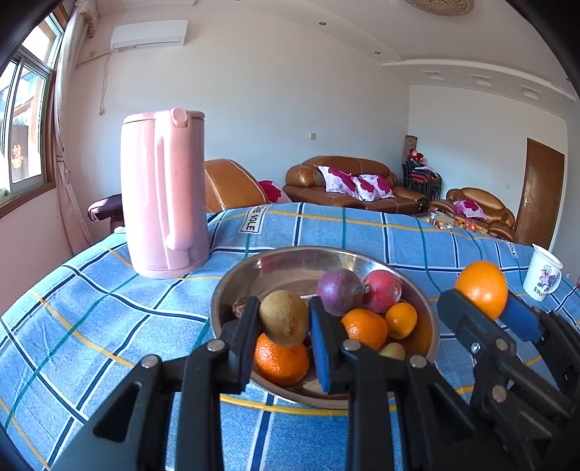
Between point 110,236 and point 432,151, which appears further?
point 432,151

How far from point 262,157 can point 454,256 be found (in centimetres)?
242.3

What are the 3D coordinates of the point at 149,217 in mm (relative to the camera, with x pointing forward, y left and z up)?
(243, 171, 38)

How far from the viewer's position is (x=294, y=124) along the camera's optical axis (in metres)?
2.456

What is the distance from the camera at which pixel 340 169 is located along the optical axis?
2689mm

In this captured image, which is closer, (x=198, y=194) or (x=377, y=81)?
(x=198, y=194)

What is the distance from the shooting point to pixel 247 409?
0.133 m

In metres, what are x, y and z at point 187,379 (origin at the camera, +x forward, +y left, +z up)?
(0.057, 0.031, -0.042)

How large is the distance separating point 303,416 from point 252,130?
258.2 cm

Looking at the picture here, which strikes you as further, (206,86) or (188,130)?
(206,86)

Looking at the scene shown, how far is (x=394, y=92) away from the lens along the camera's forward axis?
306.7cm

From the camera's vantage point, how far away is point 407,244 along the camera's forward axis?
350 mm

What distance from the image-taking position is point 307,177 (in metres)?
2.432

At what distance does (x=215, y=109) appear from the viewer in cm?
193.0

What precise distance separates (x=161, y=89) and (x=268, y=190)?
1562mm

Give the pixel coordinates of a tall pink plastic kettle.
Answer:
(163, 191)

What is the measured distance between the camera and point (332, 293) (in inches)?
8.43

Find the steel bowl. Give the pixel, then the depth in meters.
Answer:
(236, 286), 0.238 meters

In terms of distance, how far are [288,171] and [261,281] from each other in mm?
2560
